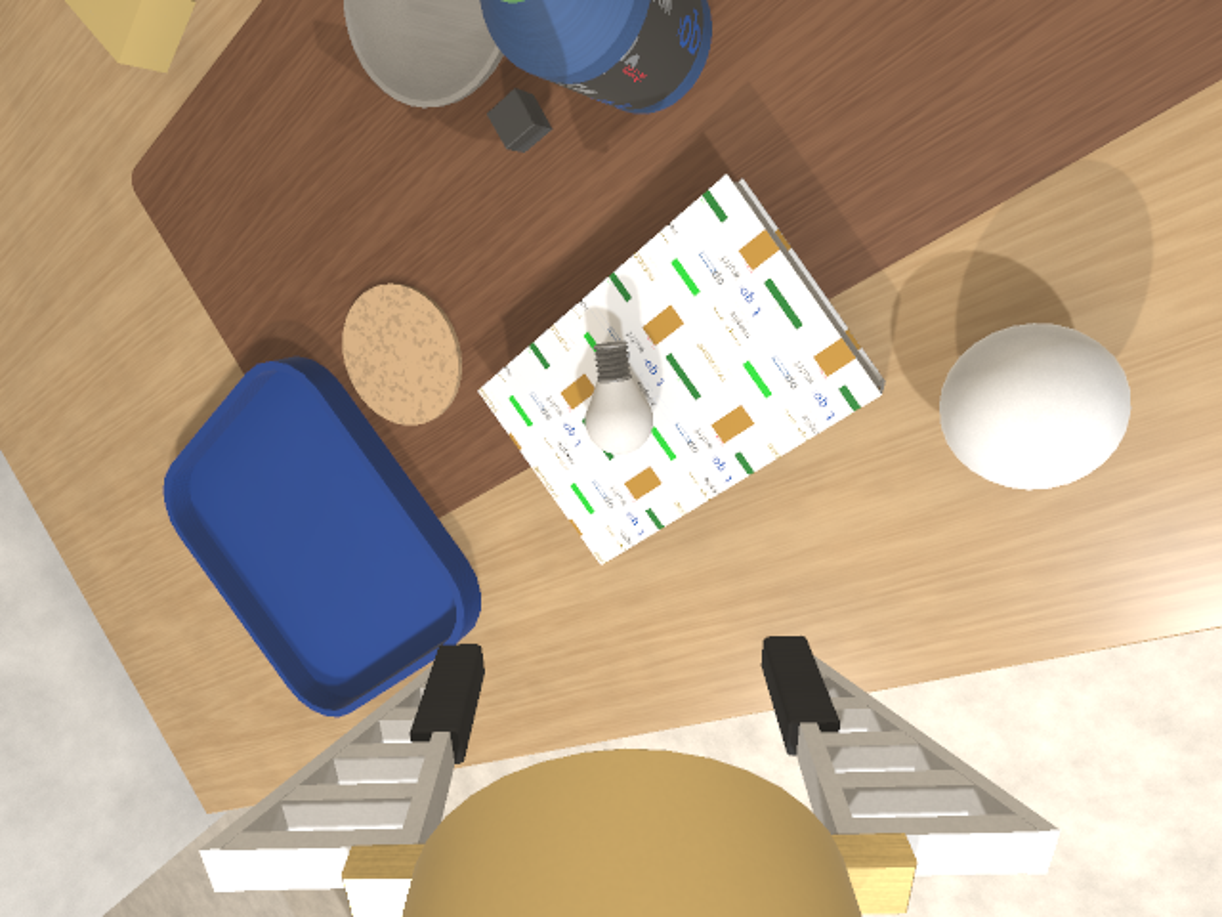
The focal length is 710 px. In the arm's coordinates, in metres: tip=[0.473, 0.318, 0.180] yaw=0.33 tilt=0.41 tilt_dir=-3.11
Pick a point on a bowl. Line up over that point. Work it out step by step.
Bowl: at (422, 48)
Where the gripper would land: (774, 441)
Error right in the image ~ -0.197 m
Error up in the image ~ 0.192 m
Image right, in the arm's axes = (cos(yaw), sin(yaw)) = (cos(0.33), sin(0.33)) = (0.946, 0.324)
Image up, in the arm's axes = (-sin(yaw), cos(yaw)) = (-0.324, 0.946)
Move = error right * image right + error up * image up = -0.197 * (0.946, 0.324) + 0.192 * (-0.324, 0.946) = (-0.249, 0.118) m
New position = tip + move = (0.473, 0.318) + (-0.249, 0.118) = (0.224, 0.436) m
Length of the move = sqrt((-0.249)**2 + 0.118**2) = 0.276 m
Lined up before moving (within 0.02 m)? 0.276 >= 0.02, so no
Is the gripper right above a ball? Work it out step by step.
Ball: at (1035, 405)
Where the gripper would land: (774, 441)
Error right in the image ~ 0.099 m
Error up in the image ~ 0.030 m
Image right, in the arm's axes = (cos(yaw), sin(yaw)) = (cos(0.33), sin(0.33)) = (0.946, 0.324)
Image up, in the arm's axes = (-sin(yaw), cos(yaw)) = (-0.324, 0.946)
Move = error right * image right + error up * image up = 0.099 * (0.946, 0.324) + 0.030 * (-0.324, 0.946) = (0.084, 0.060) m
New position = tip + move = (0.473, 0.318) + (0.084, 0.060) = (0.557, 0.378) m
Length of the move = sqrt(0.084**2 + 0.060**2) = 0.103 m
Lined up (within 0.02 m)? 0.103 >= 0.02, so no
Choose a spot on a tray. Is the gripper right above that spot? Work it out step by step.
Tray: at (319, 537)
Where the gripper would land: (774, 441)
Error right in the image ~ -0.327 m
Error up in the image ~ -0.107 m
Image right, in the arm's axes = (cos(yaw), sin(yaw)) = (cos(0.33), sin(0.33)) = (0.946, 0.324)
Image up, in the arm's axes = (-sin(yaw), cos(yaw)) = (-0.324, 0.946)
Move = error right * image right + error up * image up = -0.327 * (0.946, 0.324) + (-0.107) * (-0.324, 0.946) = (-0.275, -0.207) m
New position = tip + move = (0.473, 0.318) + (-0.275, -0.207) = (0.198, 0.111) m
Length of the move = sqrt((-0.275)**2 + (-0.207)**2) = 0.344 m
Lined up (within 0.02 m)? 0.344 >= 0.02, so no
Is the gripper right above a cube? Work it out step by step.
Cube: at (520, 121)
Where the gripper would land: (774, 441)
Error right in the image ~ -0.133 m
Error up in the image ~ 0.150 m
Image right, in the arm's axes = (cos(yaw), sin(yaw)) = (cos(0.33), sin(0.33)) = (0.946, 0.324)
Image up, in the arm's axes = (-sin(yaw), cos(yaw)) = (-0.324, 0.946)
Move = error right * image right + error up * image up = -0.133 * (0.946, 0.324) + 0.150 * (-0.324, 0.946) = (-0.174, 0.099) m
New position = tip + move = (0.473, 0.318) + (-0.174, 0.099) = (0.299, 0.417) m
Length of the move = sqrt((-0.174)**2 + 0.099**2) = 0.200 m
Lined up (within 0.02 m)? 0.200 >= 0.02, so no
